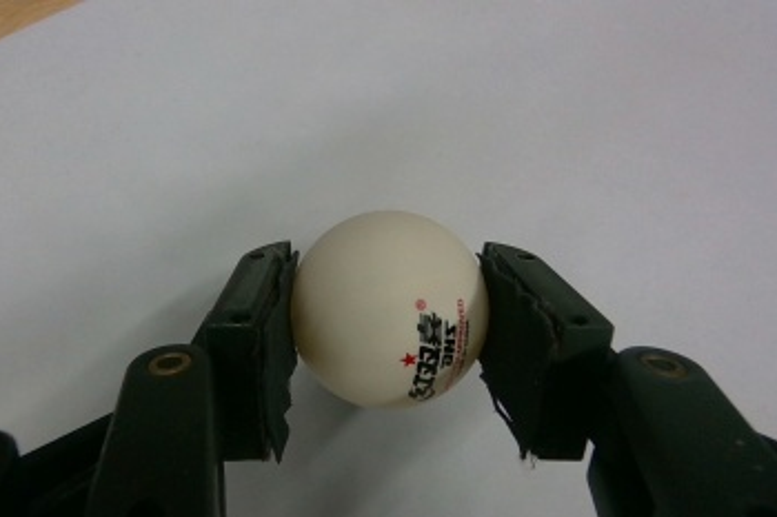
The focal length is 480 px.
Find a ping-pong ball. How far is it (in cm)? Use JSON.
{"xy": [389, 285], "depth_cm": 7.1}
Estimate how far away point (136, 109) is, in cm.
16.0
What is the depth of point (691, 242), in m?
0.16
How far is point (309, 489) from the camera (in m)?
0.12
